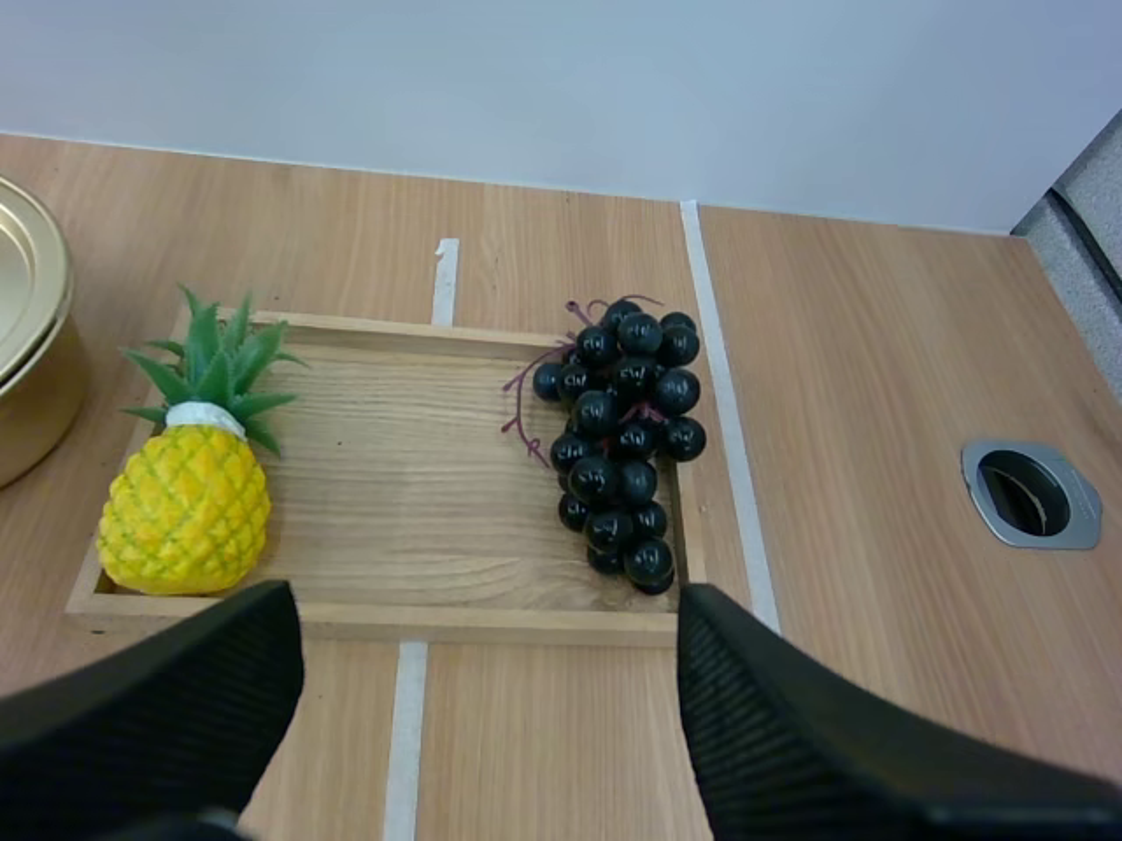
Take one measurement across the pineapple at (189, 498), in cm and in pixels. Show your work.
Physical size ≈ 11.3 cm
Edge pixels: (173, 592), (219, 324)
Size in pixels = √((219 - 173)² + (592 - 324)²) = 272 px
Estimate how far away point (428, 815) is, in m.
0.26
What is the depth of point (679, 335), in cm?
33.3
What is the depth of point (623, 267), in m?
0.44
